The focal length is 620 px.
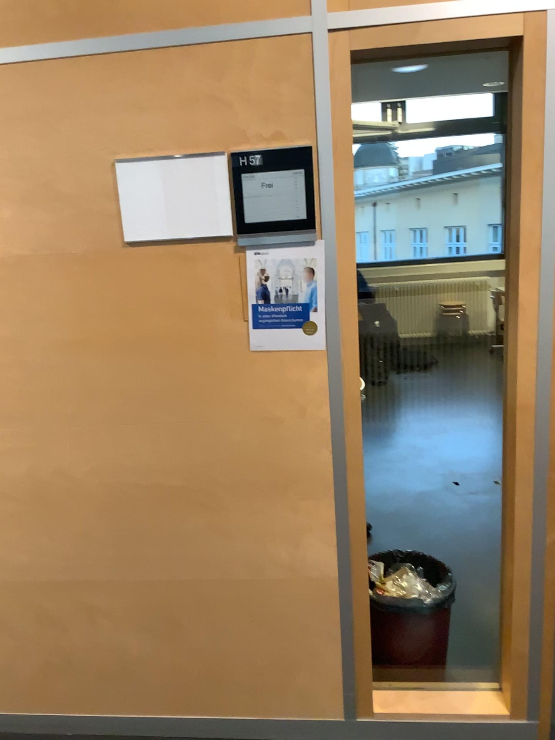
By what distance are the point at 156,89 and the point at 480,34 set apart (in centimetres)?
81

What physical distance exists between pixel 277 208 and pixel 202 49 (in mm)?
433

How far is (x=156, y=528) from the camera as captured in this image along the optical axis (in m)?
1.86

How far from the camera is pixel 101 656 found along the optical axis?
197cm

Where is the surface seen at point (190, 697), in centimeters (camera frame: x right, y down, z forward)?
(-27, 108, 198)

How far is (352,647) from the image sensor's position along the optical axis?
1.91m

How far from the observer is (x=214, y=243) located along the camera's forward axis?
1648 mm

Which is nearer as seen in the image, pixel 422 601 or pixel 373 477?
pixel 422 601

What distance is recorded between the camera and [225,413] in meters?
1.76

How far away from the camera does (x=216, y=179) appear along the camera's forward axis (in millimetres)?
1609

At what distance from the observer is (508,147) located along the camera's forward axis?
1549 millimetres

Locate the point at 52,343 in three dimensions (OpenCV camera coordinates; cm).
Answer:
(-64, -5, 176)

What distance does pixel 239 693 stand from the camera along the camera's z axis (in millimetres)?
1960

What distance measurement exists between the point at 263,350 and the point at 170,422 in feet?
1.14

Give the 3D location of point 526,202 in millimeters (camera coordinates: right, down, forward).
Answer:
(623, -398, 1536)

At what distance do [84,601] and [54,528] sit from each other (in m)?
0.26

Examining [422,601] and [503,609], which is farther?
[422,601]

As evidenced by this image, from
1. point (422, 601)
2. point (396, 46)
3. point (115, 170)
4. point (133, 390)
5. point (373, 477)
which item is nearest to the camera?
point (396, 46)

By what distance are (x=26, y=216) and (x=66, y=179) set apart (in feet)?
0.52

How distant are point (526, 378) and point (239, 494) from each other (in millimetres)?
861

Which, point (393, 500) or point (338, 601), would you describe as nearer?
point (338, 601)

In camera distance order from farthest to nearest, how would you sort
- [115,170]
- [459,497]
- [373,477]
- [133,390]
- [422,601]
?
[373,477]
[459,497]
[422,601]
[133,390]
[115,170]

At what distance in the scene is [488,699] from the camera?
1930 millimetres
